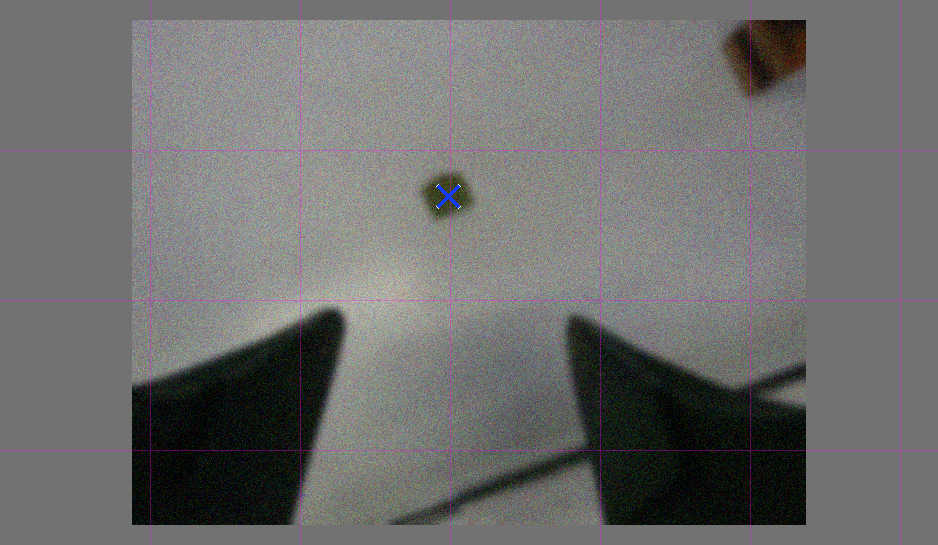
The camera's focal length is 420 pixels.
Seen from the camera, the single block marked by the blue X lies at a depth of 34.3 cm.
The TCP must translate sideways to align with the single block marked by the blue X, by 1.3 cm to the left.
